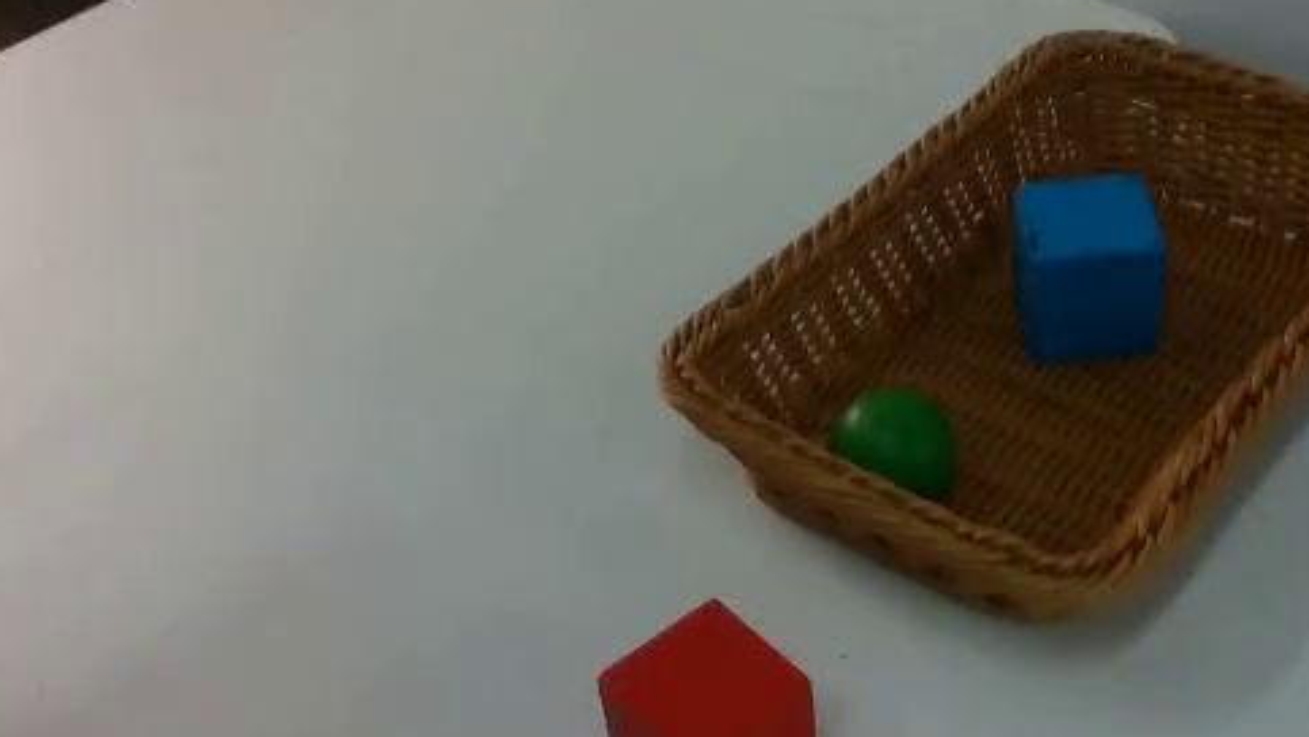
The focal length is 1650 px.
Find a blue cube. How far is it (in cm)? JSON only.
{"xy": [1088, 247], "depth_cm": 60.1}
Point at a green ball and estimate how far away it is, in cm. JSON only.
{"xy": [895, 434], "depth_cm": 56.5}
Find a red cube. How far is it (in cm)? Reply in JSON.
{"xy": [708, 708], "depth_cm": 49.1}
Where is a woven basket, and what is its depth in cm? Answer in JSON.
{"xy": [1299, 193], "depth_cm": 67.5}
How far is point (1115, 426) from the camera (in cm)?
61.4
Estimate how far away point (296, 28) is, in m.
0.890
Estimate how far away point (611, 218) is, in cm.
75.2
